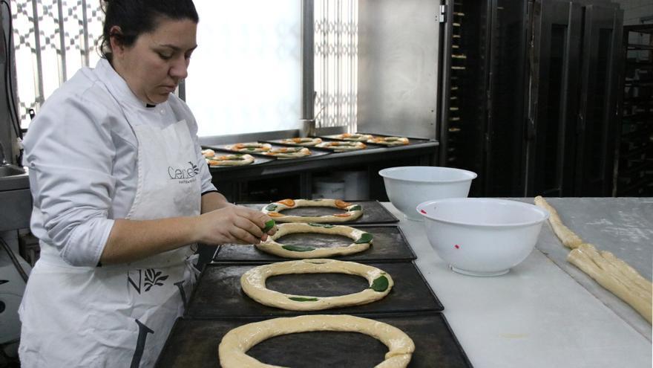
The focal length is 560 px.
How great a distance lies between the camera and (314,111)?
15.7ft

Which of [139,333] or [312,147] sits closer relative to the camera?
[139,333]

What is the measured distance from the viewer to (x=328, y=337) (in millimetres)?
1173

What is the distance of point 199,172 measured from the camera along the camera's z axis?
6.37 ft

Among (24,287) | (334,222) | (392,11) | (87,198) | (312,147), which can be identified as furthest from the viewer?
(392,11)

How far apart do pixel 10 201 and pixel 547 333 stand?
7.88 feet

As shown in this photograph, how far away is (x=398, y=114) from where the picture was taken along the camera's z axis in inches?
194

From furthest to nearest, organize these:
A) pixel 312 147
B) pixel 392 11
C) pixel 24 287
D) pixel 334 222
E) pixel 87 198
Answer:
pixel 392 11 → pixel 312 147 → pixel 24 287 → pixel 334 222 → pixel 87 198

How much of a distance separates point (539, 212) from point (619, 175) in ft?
17.5

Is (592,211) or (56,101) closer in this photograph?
(56,101)

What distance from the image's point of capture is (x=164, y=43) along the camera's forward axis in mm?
1446

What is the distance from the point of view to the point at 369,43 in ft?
16.4

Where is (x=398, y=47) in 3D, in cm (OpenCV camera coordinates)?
(62, -117, 484)

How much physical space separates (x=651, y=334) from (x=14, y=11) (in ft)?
11.1

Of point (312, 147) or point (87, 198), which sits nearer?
point (87, 198)

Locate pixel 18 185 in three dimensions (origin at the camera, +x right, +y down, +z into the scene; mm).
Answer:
(-1429, 7, 2594)

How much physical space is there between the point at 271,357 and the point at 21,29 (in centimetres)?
288

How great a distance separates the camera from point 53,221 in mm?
1327

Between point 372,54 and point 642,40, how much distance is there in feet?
14.8

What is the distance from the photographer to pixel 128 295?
4.97ft

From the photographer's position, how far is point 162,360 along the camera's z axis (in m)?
1.04

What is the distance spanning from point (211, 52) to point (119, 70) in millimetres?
2604

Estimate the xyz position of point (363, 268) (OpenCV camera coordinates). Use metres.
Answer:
(0.10, 0.23, 1.53)
